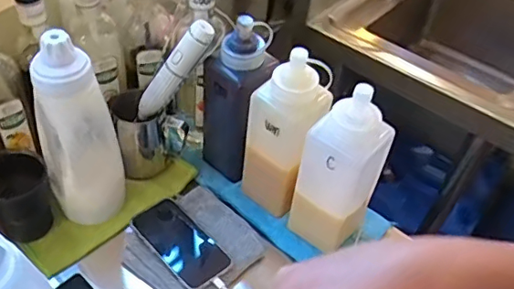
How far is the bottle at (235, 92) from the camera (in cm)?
72.3
